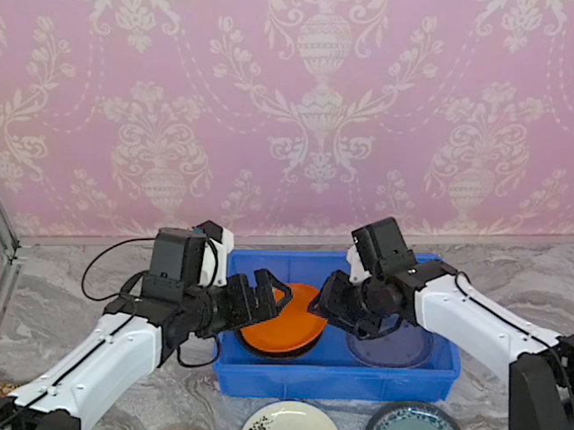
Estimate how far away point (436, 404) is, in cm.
100.7
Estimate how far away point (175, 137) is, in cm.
109.4
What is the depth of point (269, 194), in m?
1.19
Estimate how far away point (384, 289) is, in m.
0.81
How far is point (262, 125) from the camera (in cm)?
107.6
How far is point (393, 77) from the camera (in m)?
1.01
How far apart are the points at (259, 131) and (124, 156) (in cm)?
24.3
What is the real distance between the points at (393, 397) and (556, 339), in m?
0.40
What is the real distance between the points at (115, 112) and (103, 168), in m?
0.12
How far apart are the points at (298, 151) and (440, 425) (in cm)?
51.4
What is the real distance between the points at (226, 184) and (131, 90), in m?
0.23
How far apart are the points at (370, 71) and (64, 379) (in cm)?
69.1
